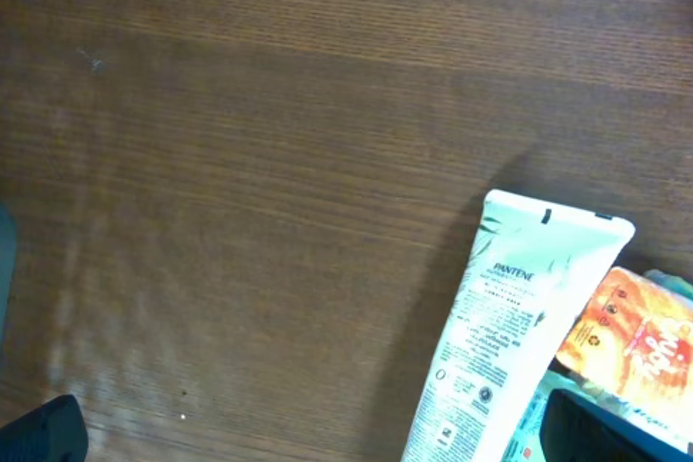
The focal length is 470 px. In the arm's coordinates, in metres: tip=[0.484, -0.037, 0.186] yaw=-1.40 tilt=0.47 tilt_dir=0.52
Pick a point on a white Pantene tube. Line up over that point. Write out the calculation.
White Pantene tube: at (549, 245)
Going straight down, the gripper lands at: (369, 304)
Gap right in the picture ≈ 0.092 m
Gap up in the picture ≈ 0.037 m
Picture right, in the arm's axes = (cos(yaw), sin(yaw)) = (cos(-1.40), sin(-1.40)) = (0.170, -0.985)
Picture up, in the arm's axes = (-sin(yaw), cos(yaw)) = (0.985, 0.170)
Move = gap right × picture right + gap up × picture up = 0.092 × (0.170, -0.985) + 0.037 × (0.985, 0.170) = (0.052, -0.084) m
New position = tip + move = (0.484, -0.037) + (0.052, -0.084) = (0.536, -0.121) m
Distance to move = √(0.052² + (-0.084)²) = 0.099 m
Lined up to begin with (within 0.02 m)? 0.099 ≥ 0.02, so no
